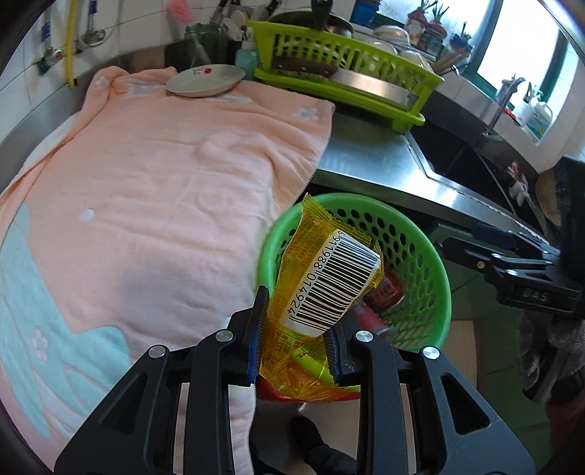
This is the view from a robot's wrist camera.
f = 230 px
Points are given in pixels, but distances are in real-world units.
As the crow flies, the spot at (202, 54) to the spot at (265, 273) is 606 millimeters.
As the crow flies, the spot at (118, 162) to the spot at (224, 109) is 206 millimeters.
As the crow flies, the spot at (151, 113) to the spot at (225, 183) is 269 millimeters.
Of the spot at (202, 54) and the spot at (265, 273), nearest the camera position is the spot at (265, 273).
Of the spot at (256, 323) and the spot at (224, 109), the one with the larger depth is the spot at (224, 109).
The z-distance from the camera to the spot at (225, 183) is 246 millimeters.
